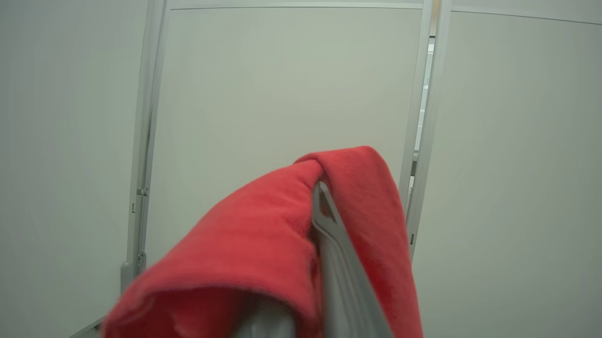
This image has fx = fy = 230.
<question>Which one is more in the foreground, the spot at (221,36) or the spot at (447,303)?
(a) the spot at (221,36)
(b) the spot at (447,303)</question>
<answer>(b) the spot at (447,303)</answer>
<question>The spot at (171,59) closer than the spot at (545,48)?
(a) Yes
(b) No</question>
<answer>(b) No</answer>
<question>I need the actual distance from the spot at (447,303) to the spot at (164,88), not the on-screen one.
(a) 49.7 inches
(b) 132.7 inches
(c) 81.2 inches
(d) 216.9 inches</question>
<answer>(a) 49.7 inches</answer>
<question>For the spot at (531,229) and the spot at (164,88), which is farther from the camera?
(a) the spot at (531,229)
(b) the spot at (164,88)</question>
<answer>(b) the spot at (164,88)</answer>
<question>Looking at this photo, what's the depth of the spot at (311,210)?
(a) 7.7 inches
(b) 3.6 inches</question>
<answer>(b) 3.6 inches</answer>
